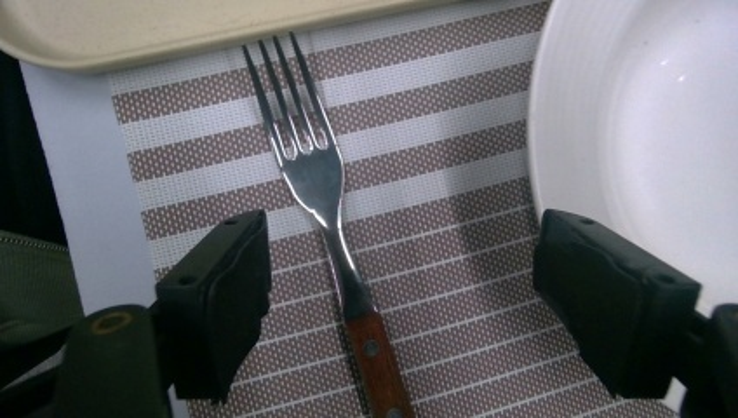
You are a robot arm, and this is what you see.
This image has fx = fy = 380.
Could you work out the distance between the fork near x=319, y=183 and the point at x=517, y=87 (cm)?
9.1

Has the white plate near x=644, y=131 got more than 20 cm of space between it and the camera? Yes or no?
no

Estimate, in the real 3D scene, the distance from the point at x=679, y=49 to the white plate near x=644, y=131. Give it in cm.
3.6

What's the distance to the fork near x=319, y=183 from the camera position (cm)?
14.7

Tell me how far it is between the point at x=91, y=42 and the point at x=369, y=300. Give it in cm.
14.3

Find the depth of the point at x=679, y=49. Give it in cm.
15.4

